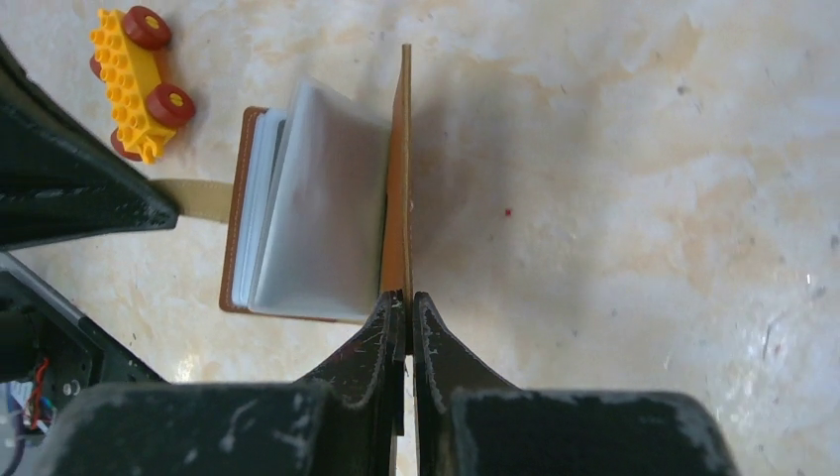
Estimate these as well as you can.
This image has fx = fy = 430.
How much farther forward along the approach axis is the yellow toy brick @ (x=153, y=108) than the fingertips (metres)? 0.165
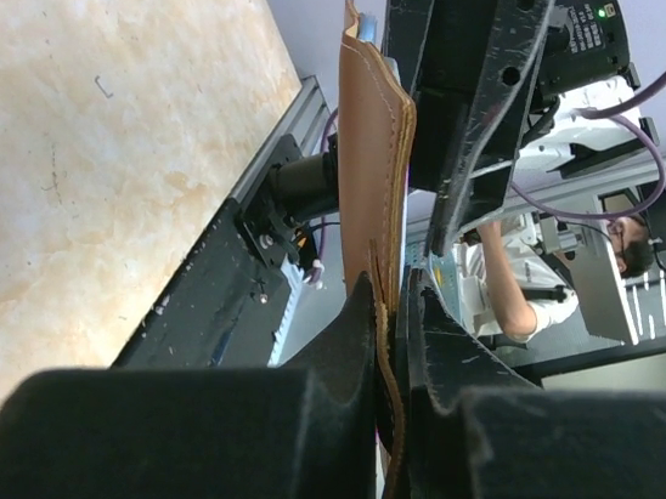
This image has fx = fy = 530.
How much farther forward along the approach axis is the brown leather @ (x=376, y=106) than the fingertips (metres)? 0.013
